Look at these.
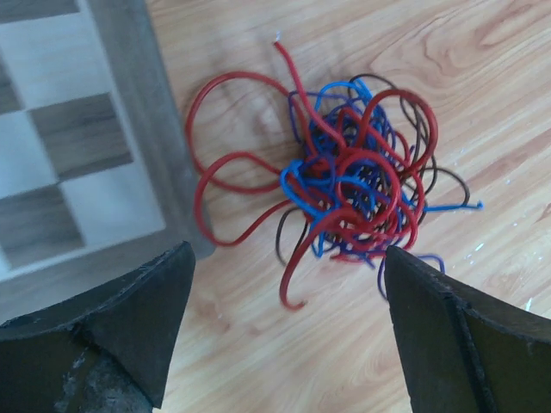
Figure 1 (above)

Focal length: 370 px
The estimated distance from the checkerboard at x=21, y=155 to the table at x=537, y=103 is 319 mm.
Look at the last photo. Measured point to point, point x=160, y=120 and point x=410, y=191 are 158 mm apart.
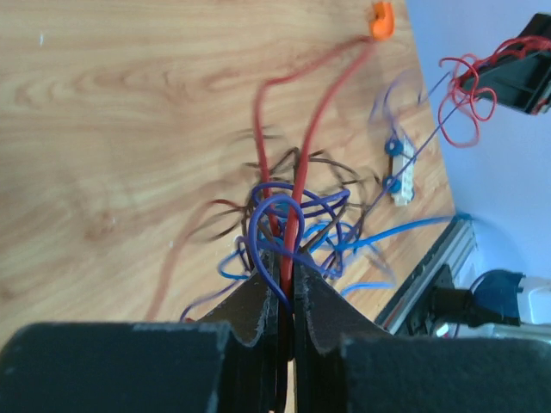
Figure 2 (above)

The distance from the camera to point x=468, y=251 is 831 mm.
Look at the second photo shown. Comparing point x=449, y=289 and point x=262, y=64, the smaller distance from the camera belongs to point x=262, y=64.
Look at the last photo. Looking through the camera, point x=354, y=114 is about 546 mm away.
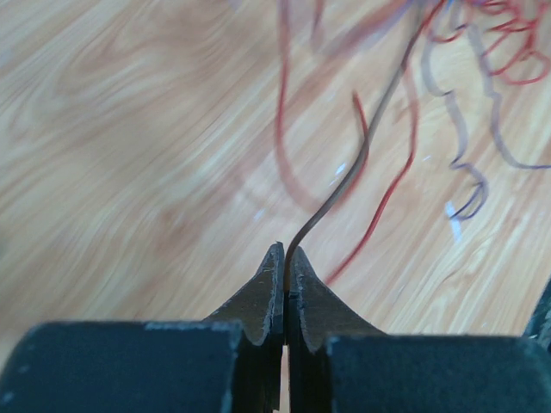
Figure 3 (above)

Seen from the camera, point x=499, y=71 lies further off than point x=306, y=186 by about 66 mm.
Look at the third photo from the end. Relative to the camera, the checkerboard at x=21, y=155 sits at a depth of 149 mm.
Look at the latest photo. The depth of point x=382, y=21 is 301 mm.
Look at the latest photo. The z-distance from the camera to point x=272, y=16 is 273 mm.
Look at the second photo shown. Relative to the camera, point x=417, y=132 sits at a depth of 700 mm.
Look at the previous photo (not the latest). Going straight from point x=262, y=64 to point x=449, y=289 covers 498 mm.
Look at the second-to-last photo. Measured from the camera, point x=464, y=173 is 843 mm away.
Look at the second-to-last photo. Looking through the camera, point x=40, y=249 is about 252 mm away.
